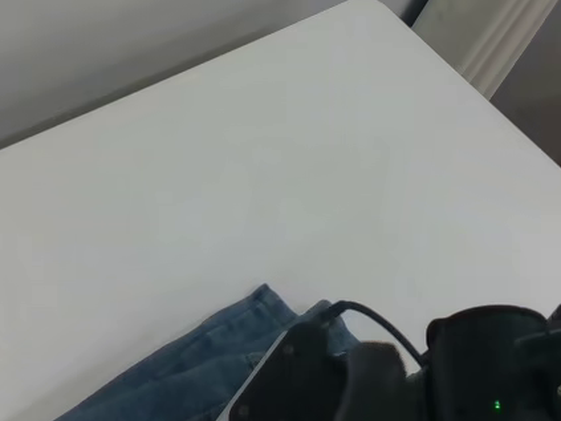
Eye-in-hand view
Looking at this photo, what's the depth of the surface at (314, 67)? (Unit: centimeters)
Close to 85 cm.
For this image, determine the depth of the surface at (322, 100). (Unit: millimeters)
It's about 820 mm away.
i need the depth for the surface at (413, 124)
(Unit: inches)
33 in from the camera.
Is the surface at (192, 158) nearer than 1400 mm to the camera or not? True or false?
true
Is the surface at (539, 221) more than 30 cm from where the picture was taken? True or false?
true
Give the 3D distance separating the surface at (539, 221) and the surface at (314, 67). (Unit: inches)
Close to 11 in.
